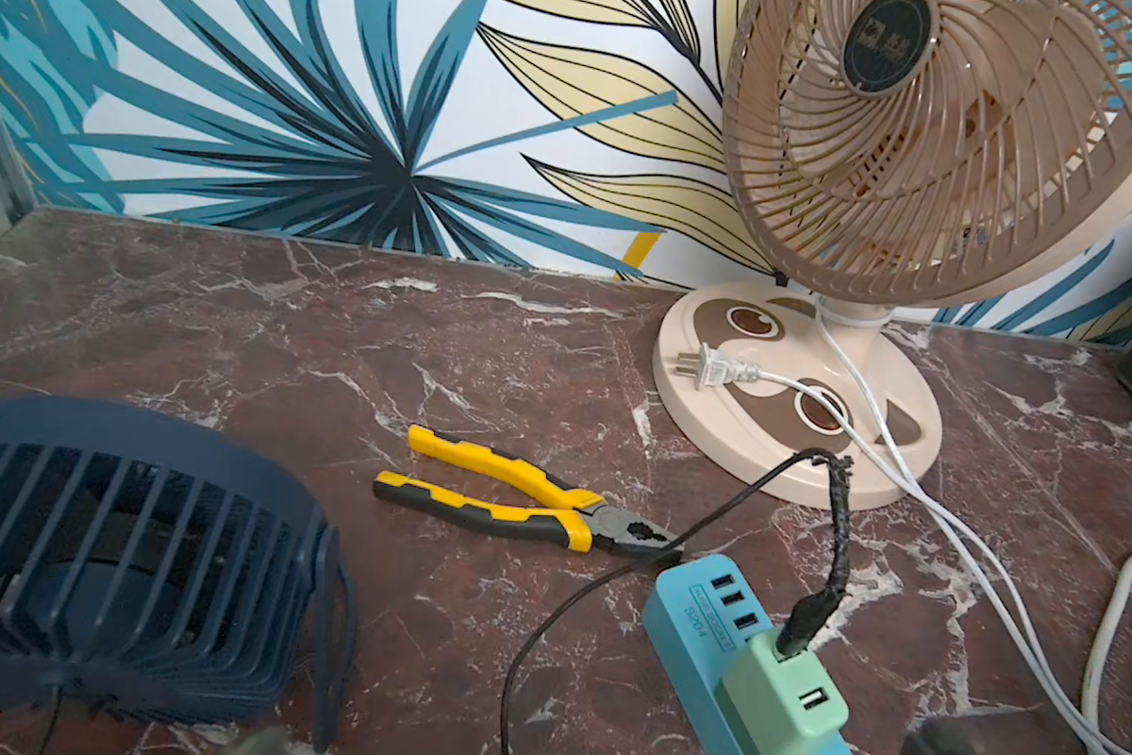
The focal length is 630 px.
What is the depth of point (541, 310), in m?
0.512
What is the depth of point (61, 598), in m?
0.170
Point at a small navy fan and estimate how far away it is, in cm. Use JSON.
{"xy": [101, 556], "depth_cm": 18.6}
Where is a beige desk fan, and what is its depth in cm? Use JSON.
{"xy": [994, 6], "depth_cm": 29.5}
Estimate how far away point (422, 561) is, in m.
0.341
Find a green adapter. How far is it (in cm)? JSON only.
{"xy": [780, 697], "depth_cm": 24.4}
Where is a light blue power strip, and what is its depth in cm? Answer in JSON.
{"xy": [699, 639], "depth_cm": 30.5}
